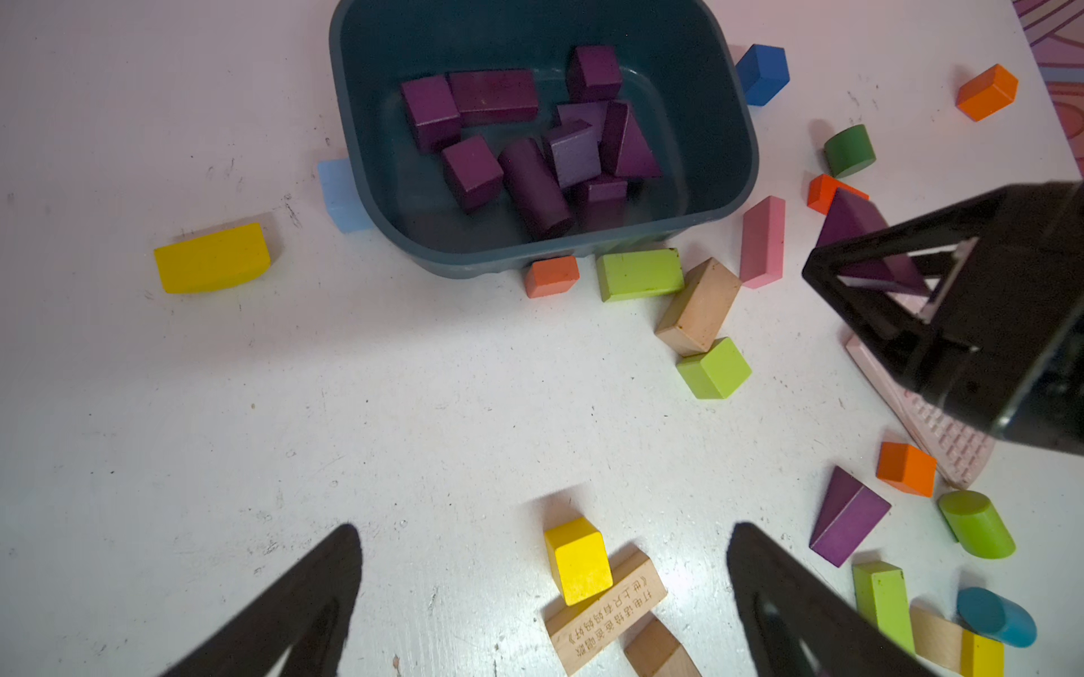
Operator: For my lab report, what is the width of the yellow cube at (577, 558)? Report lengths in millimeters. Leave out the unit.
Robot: 33
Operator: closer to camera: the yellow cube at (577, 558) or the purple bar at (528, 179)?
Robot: yellow cube
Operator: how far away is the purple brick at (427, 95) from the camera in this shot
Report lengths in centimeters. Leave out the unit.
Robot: 23.5
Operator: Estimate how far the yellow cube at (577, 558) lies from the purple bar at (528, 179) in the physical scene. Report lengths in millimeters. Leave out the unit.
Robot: 216
